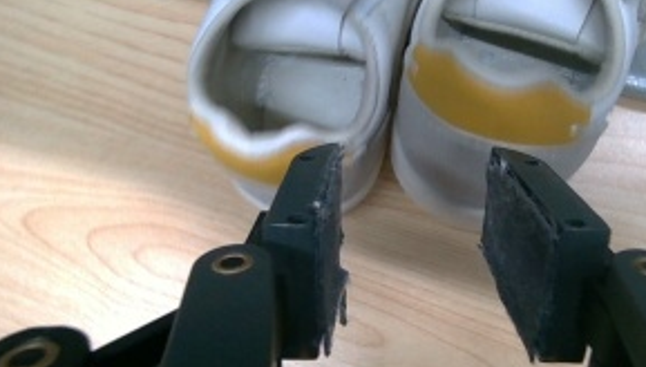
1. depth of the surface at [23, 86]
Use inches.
The camera is 8.9 in from the surface at [23, 86].
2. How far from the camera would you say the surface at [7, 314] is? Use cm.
It's roughly 20.5 cm from the lens.
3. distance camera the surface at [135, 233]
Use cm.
Close to 20.3 cm.
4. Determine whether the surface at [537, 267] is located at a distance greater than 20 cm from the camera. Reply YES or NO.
NO
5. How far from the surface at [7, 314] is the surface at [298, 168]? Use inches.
I get 6.7 in.
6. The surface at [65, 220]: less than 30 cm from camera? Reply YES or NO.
YES
